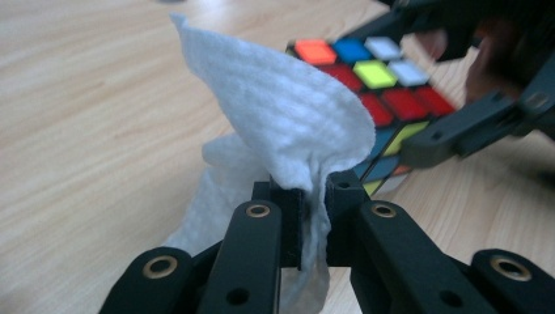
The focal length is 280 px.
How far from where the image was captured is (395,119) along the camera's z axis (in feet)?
0.329

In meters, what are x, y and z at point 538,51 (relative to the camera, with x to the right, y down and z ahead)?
(0.133, -0.053, 0.143)

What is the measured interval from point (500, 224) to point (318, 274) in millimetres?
192

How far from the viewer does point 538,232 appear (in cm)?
20.1

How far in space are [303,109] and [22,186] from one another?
17.9 cm

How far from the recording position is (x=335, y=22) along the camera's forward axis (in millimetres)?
358

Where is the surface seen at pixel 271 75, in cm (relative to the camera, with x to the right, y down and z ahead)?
(-0.1, -2.2, 7.5)

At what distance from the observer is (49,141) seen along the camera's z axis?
0.606 feet

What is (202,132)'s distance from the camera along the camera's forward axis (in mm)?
210

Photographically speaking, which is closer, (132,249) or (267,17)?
(132,249)

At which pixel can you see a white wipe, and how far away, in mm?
(288, 123), 78 mm

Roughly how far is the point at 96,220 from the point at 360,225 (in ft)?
0.499

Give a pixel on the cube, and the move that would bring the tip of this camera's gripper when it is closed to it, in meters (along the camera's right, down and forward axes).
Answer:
[380,84], offset (0.031, -0.035, 0.000)

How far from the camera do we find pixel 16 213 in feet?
0.504

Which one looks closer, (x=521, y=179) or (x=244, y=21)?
(x=521, y=179)

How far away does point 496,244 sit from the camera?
0.622ft

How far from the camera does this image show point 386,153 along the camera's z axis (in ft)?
0.370

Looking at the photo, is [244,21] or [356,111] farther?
[244,21]
